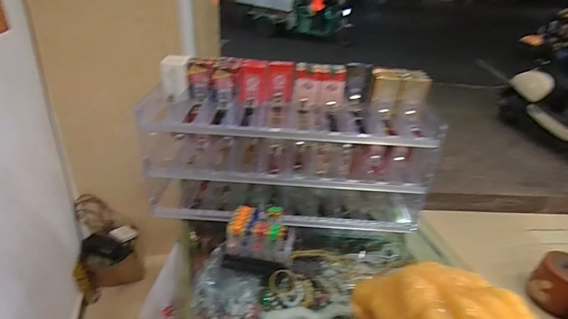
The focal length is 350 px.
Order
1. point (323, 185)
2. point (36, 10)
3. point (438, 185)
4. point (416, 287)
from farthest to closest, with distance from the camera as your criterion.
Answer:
point (438, 185) > point (36, 10) > point (323, 185) > point (416, 287)

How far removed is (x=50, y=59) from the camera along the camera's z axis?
4.318 feet

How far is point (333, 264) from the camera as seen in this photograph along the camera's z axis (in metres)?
0.849

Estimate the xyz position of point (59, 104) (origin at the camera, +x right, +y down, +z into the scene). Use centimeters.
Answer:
(-89.8, -22.0, 140.4)

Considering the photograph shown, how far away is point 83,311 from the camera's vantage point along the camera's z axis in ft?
5.181

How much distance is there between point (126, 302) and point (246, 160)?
1.235m

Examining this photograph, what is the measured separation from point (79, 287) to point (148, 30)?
118.9cm

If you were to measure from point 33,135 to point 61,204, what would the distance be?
0.326 metres

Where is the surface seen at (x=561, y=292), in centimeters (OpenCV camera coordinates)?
(128.4, 61.4, 162.0)

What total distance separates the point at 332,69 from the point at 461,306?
558mm

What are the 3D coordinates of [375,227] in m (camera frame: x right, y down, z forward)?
(0.224, 0.166, 0.857)

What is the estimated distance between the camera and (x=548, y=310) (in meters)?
1.679

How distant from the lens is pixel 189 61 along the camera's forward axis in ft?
2.640

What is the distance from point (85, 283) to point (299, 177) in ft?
4.505

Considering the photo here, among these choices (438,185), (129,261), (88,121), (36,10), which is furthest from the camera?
(438,185)

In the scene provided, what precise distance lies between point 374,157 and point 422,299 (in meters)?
0.410

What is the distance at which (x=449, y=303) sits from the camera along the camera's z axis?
1.516 feet

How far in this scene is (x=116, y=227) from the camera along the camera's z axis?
1.754 meters

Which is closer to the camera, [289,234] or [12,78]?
[289,234]

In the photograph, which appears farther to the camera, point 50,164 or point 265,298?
point 50,164

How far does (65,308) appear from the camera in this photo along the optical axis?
1385mm

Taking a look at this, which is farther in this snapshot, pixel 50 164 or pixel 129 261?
pixel 129 261

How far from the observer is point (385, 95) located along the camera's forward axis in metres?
0.802
